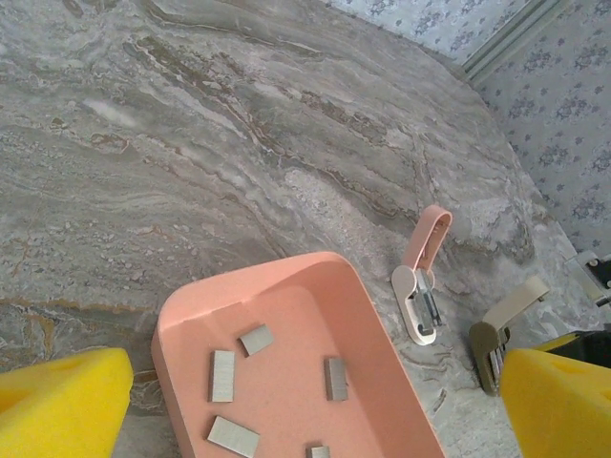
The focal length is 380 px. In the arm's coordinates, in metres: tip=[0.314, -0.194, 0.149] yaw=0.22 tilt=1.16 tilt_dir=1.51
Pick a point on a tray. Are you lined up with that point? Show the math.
Tray: at (205, 307)
Spot straight below the gripper: (180, 429)
Error right in the image ~ 0.003 m
Error up in the image ~ 0.065 m
Image right, in the arm's axes = (cos(yaw), sin(yaw)) = (cos(0.22), sin(0.22)) = (0.976, 0.218)
Image up, in the arm's axes = (-sin(yaw), cos(yaw)) = (-0.218, 0.976)
Move = error right * image right + error up * image up = 0.003 * (0.976, 0.218) + 0.065 * (-0.218, 0.976) = (-0.011, 0.064) m
Goal = tip + move = (0.314, -0.194) + (-0.011, 0.064) = (0.303, -0.130) m
Length of the move = sqrt((-0.011)**2 + 0.064**2) = 0.065 m
Lined up (within 0.02 m)? 0.065 >= 0.02, so no
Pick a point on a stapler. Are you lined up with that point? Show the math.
Stapler: at (420, 286)
Spot straight below the gripper: (180, 429)
Error right in the image ~ 0.175 m
Error up in the image ~ 0.121 m
Image right, in the arm's axes = (cos(yaw), sin(yaw)) = (cos(0.22), sin(0.22)) = (0.976, 0.218)
Image up, in the arm's axes = (-sin(yaw), cos(yaw)) = (-0.218, 0.976)
Move = error right * image right + error up * image up = 0.175 * (0.976, 0.218) + 0.121 * (-0.218, 0.976) = (0.144, 0.156) m
Goal = tip + move = (0.314, -0.194) + (0.144, 0.156) = (0.458, -0.038) m
Length of the move = sqrt(0.144**2 + 0.156**2) = 0.212 m
Lined up (within 0.02 m)? 0.212 >= 0.02, so no
